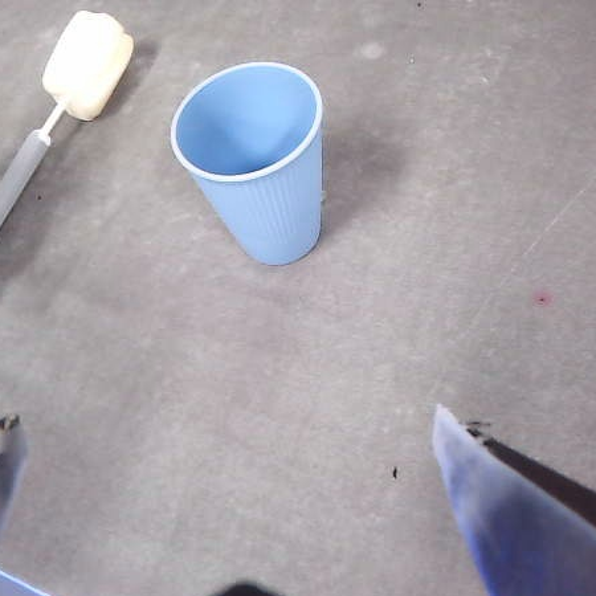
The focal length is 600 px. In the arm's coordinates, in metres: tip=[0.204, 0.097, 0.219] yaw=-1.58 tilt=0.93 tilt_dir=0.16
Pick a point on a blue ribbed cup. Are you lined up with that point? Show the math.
Blue ribbed cup: at (247, 135)
Going straight down, the gripper lands at: (320, 570)
Offset right in the picture ≈ -0.022 m
Offset up in the picture ≈ 0.238 m
Picture right, in the arm's axes = (cos(yaw), sin(yaw)) = (cos(-1.58), sin(-1.58)) = (-0.009, -1.000)
Picture up, in the arm's axes = (-sin(yaw), cos(yaw)) = (1.000, -0.009)
Move = offset right × picture right + offset up × picture up = -0.022 × (-0.009, -1.000) + 0.238 × (1.000, -0.009) = (0.238, 0.020) m
Goal = tip + move = (0.204, 0.097) + (0.238, 0.020) = (0.442, 0.117) m
Length of the move = √(0.238² + 0.020²) = 0.239 m
Lined up (within 0.02 m)? 0.239 ≥ 0.02, so no
